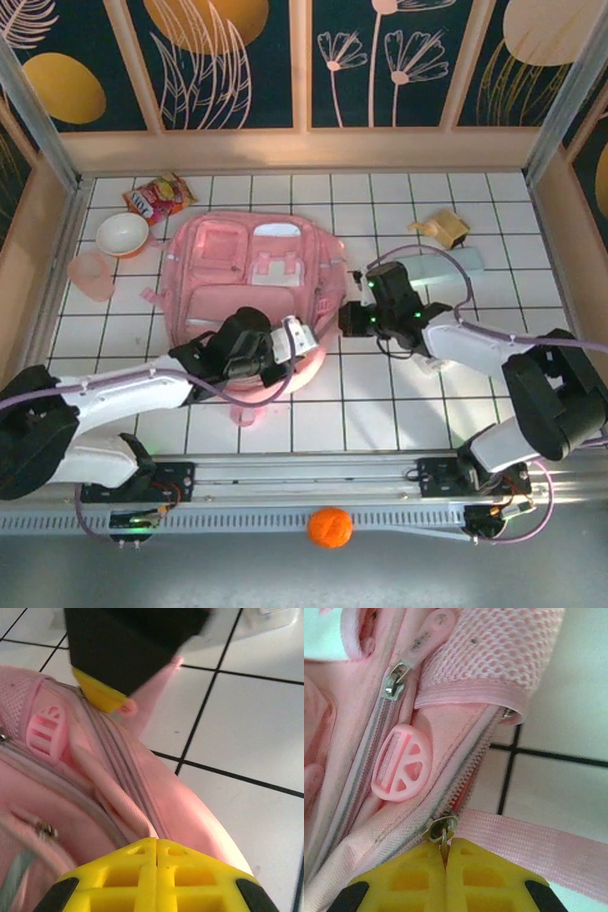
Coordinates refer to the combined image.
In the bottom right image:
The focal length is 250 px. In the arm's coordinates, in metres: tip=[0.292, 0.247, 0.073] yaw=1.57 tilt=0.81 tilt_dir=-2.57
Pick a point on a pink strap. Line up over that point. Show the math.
Pink strap: pixel (553, 845)
Spot straight below the gripper: (478, 843)
Gap right in the image ≈ 0.032 m
Gap up in the image ≈ -0.001 m
Image right, in the arm's axes = (cos(yaw), sin(yaw)) = (cos(1.57), sin(1.57)) = (0.001, 1.000)
Image up, in the arm's axes = (-sin(yaw), cos(yaw)) = (-1.000, 0.001)
Move = gap right × image right + gap up × image up = 0.032 × (0.001, 1.000) + (-0.001) × (-1.000, 0.001) = (0.001, 0.032) m
New position = tip + move = (0.292, 0.247) + (0.001, 0.032) = (0.293, 0.279) m
Length of the move = √(0.001² + 0.032²) = 0.032 m
Lined up before moving (within 0.02 m)? 0.032 ≥ 0.02, so no
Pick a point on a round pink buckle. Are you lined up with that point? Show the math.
Round pink buckle: pixel (402, 763)
Spot straight below the gripper: (478, 843)
Gap right in the image ≈ -0.010 m
Gap up in the image ≈ 0.034 m
Image right, in the arm's axes = (cos(yaw), sin(yaw)) = (cos(1.57), sin(1.57)) = (0.001, 1.000)
Image up, in the arm's axes = (-sin(yaw), cos(yaw)) = (-1.000, 0.001)
Move = gap right × image right + gap up × image up = -0.010 × (0.001, 1.000) + 0.034 × (-1.000, 0.001) = (-0.034, -0.010) m
New position = tip + move = (0.292, 0.247) + (-0.034, -0.010) = (0.258, 0.237) m
Length of the move = √((-0.034)² + (-0.010)²) = 0.035 m
Lined up (within 0.02 m)? 0.035 ≥ 0.02, so no
